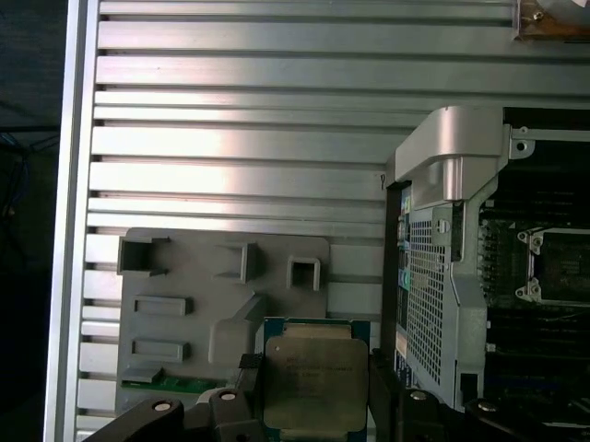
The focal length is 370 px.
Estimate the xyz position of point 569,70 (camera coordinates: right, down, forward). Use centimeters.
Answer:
(29.0, -16.3, 38.1)

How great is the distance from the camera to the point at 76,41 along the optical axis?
408 millimetres

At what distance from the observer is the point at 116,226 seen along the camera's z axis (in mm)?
402

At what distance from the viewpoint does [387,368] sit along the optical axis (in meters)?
0.14

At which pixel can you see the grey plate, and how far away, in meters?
(184,304), 0.374 meters

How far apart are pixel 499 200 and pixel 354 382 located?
0.929 feet

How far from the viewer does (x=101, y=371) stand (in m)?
0.40

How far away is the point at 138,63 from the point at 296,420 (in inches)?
15.96

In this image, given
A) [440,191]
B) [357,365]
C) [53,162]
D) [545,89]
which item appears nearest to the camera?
[357,365]

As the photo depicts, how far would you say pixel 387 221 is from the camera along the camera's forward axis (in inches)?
14.45

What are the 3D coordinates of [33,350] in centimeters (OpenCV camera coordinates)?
(-87.5, 42.4, 121.9)

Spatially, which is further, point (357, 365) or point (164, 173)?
point (164, 173)

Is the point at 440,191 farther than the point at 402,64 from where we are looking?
No

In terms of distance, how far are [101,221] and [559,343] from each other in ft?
1.59

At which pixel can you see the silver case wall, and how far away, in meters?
(442,304), 0.238 meters

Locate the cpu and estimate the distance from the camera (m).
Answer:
(314, 381), 0.150 m

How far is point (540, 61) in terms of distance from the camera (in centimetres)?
38.2

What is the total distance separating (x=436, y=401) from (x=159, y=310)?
1.082 feet

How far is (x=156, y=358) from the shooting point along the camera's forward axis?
375 mm

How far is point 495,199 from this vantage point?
0.35m
